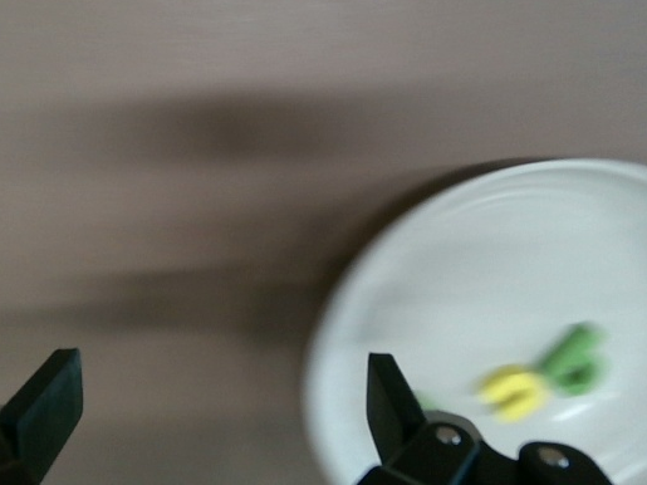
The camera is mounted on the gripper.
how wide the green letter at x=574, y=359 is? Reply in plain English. Somewhere near 3.3 centimeters.
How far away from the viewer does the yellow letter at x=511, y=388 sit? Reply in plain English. Its depth is about 22.5 centimeters.
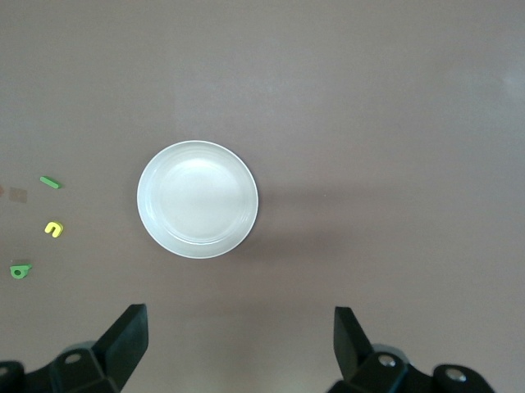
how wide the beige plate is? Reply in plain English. Somewhere near 19.9 centimeters.
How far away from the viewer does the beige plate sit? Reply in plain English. Its depth is about 53.9 centimeters.
